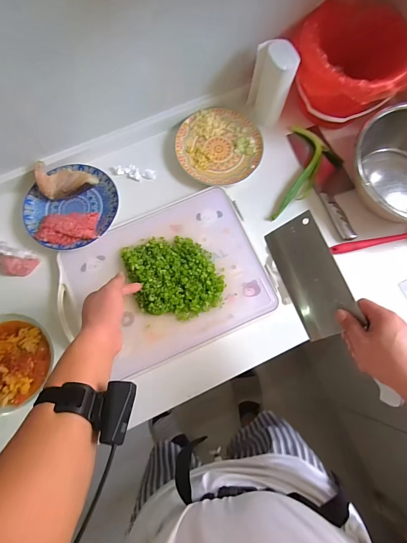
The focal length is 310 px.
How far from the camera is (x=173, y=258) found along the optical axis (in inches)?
26.30

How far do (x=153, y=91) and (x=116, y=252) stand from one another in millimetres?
390

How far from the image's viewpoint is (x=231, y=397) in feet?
4.602

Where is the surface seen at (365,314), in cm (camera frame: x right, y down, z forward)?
(23.4, 6.3, 45.4)

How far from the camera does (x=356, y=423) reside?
1.315m

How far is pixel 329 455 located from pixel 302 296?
1.225 meters

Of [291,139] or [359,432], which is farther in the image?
[359,432]

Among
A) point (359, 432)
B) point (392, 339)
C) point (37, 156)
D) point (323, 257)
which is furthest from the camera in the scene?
point (359, 432)

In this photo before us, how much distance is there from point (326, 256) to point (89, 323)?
14.80 inches

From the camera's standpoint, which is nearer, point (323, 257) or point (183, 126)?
point (323, 257)

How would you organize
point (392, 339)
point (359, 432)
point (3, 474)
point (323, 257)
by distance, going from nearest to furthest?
point (3, 474)
point (392, 339)
point (323, 257)
point (359, 432)

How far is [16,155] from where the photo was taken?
709mm

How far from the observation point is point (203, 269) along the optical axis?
66.4 cm

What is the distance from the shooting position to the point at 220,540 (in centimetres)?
32.5

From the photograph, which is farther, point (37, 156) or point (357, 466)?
point (357, 466)

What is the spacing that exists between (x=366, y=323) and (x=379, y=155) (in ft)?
1.755

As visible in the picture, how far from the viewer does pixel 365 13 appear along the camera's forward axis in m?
0.642

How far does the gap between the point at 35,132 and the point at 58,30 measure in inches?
8.11

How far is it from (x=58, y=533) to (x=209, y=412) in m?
1.170

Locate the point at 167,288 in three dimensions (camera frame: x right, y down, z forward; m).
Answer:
(-0.074, 0.034, 0.644)

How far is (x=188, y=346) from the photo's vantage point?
659 millimetres

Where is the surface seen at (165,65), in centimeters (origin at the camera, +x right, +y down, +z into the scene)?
(-8.7, -46.8, 71.8)

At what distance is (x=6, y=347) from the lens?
621 mm
